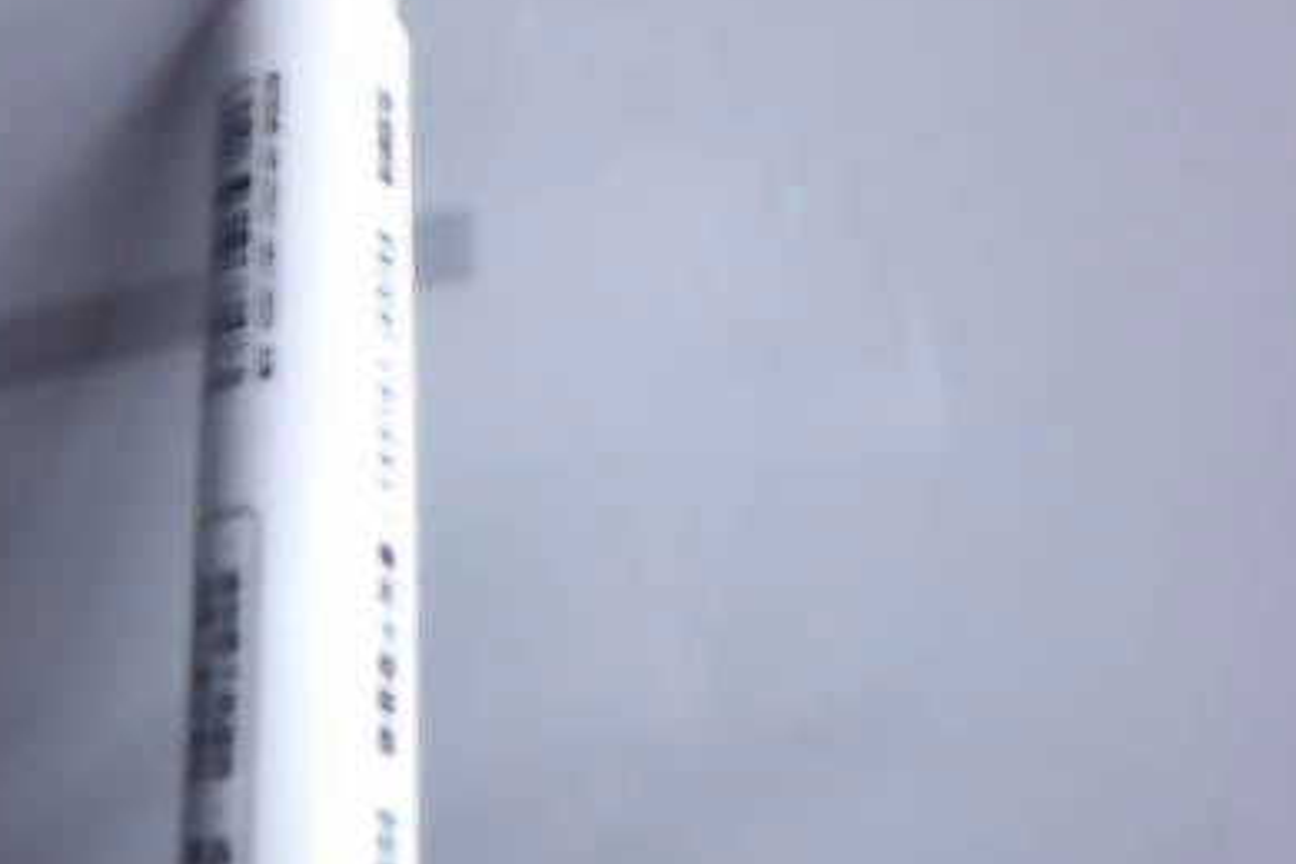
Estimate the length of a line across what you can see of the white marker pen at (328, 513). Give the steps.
Actual size: about 1.5 cm
Endpoints: (200, 507), (415, 518)
Apparent size = sqrt((415 - 200)^2 + (518 - 507)^2) = 215 px
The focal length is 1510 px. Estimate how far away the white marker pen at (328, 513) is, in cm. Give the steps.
Depth = focal length * actual size / apparent size = 1510 * 1.5 / 215 = 10.5 cm
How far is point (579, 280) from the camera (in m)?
0.152
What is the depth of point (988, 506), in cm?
16.7
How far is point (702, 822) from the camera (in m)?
0.194
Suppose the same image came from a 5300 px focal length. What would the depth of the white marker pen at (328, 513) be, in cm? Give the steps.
Depth = focal length * actual size / apparent size = 5300 * 1.5 / 215 = 37.0 cm
